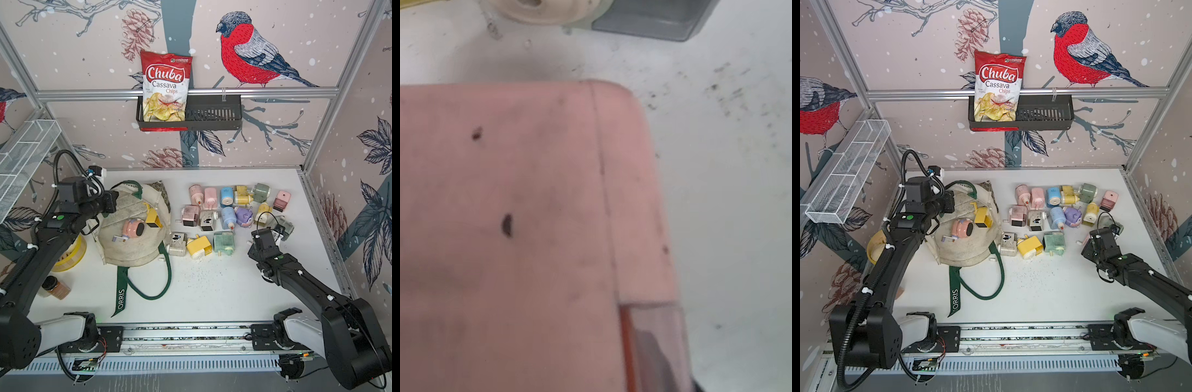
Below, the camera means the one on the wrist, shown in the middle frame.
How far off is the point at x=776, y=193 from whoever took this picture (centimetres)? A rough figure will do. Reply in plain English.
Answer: The range from the camera to the point at x=776, y=193 is 14 cm.
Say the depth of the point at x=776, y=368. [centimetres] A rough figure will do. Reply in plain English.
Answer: Measured from the camera, the point at x=776, y=368 is 14 cm away.
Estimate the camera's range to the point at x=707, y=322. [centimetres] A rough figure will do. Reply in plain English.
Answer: From the lens, the point at x=707, y=322 is about 14 cm away.
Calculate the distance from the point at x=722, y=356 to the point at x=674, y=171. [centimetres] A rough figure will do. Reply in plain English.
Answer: The direct distance between the point at x=722, y=356 and the point at x=674, y=171 works out to 6 cm.
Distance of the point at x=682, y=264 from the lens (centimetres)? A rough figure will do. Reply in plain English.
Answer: The range from the camera to the point at x=682, y=264 is 14 cm.
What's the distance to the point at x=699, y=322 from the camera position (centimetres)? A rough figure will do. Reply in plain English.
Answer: From the lens, the point at x=699, y=322 is about 14 cm away.
